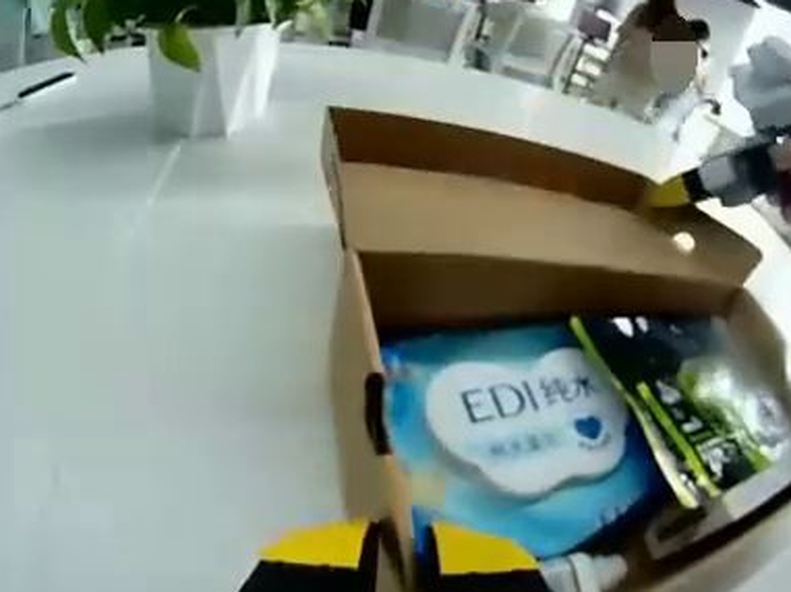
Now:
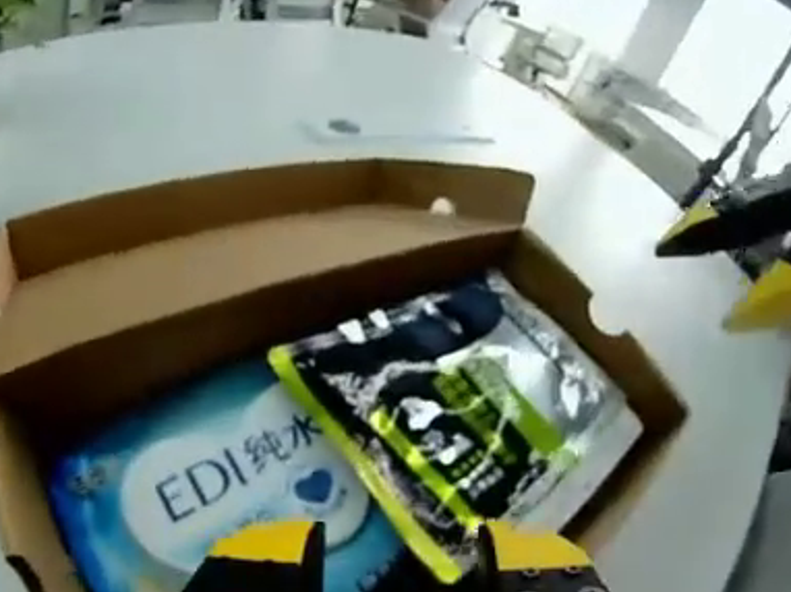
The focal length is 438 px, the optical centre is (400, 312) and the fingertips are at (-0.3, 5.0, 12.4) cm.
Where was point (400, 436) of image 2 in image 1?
[657, 405]
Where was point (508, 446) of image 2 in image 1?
[726, 437]
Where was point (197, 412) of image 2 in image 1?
[498, 349]
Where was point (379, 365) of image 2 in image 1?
[641, 354]
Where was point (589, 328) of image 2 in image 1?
[782, 374]
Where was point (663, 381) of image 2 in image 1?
out of view
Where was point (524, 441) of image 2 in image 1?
[736, 439]
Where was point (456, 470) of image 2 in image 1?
[693, 438]
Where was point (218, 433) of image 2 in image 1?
[517, 368]
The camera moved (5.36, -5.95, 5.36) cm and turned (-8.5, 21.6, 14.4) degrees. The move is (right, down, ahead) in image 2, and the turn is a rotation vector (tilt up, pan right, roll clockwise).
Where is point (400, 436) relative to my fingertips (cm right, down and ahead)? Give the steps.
Match in image 1: (657, 405)
Lens distortion: large, but it mostly cancels out here
Corrected for the turn = (657, 405) rotated by (8.5, -21.6, -14.4) degrees = (472, 293)
Disparity in y = 293 − 436 = -143 px
Pixels from centre = 293 − 312 = -19 px
Depth = (focal length × move down − pixels from centre × move ahead) ÷ disparity = (438 × (-5.95) − (-19) × 5.36) ÷ (-143) = (-2606.1 − (-101.84)) ÷ (-143) = -2504.26 ÷ (-143) = 17.5 cm
Right of the camera = (x − centre x) × depth ÷ focal length = (400 − 400) × 17.5 ÷ 438 = 0.0 cm
Down from the camera = (y − centre y) × depth ÷ focal length = (436 − 312) × 17.5 ÷ 438 = 5.0 cm
Offset = (right, down, depth) − fingertips = (0.0, 5.0, 17.5) − (-0.3, 5.0, 12.4) = (0.3, 0.0, 5.1) cm
Between the fingers? no
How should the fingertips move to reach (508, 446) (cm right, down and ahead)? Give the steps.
Match in image 1: (726, 437)
Lens distortion: large, but it mostly cancels out here
Corrected for the turn = (726, 437) rotated by (8.5, -21.6, -14.4) degrees = (524, 304)
Disparity in y = 304 − 446 = -142 px
Pixels from centre = 304 − 312 = -8 px
Depth = (focal length × move down − pixels from centre × move ahead) ÷ disparity = (438 × (-5.95) − (-8) × 5.36) ÷ (-142) = (-2606.1 − (-42.88)) ÷ (-142) = -2563.22 ÷ (-142) = 18.1 cm
Right of the camera ≈ 4.7 cm
Down from the camera ≈ 5.8 cm
Offset = (right, down, depth) − fingertips = (4.7, 5.8, 18.1) − (-0.3, 5.0, 12.4) = (5.0, 0.8, 5.7) cm
Between the fingers? no
